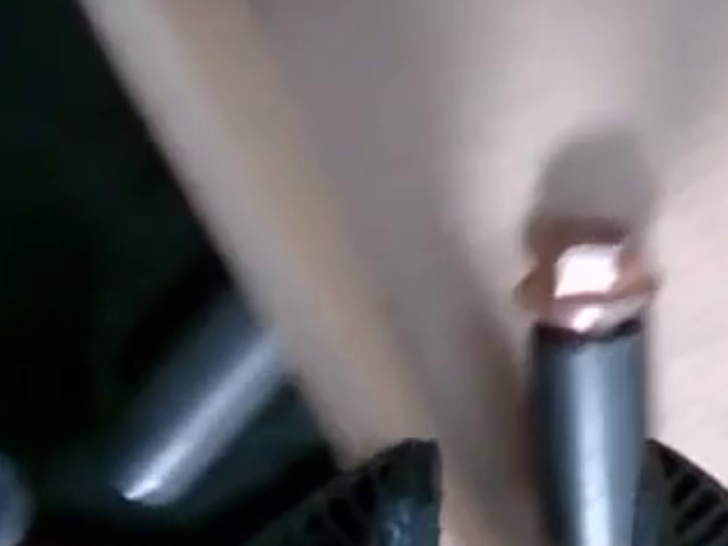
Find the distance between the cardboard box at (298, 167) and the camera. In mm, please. Approx. 160 millimetres
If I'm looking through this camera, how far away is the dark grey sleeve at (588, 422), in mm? Approx. 161 millimetres
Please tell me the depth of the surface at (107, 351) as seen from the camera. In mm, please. Approx. 174 millimetres
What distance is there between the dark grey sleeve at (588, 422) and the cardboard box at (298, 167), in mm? Approx. 60 millimetres
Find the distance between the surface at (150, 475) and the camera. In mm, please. Approx. 165 millimetres
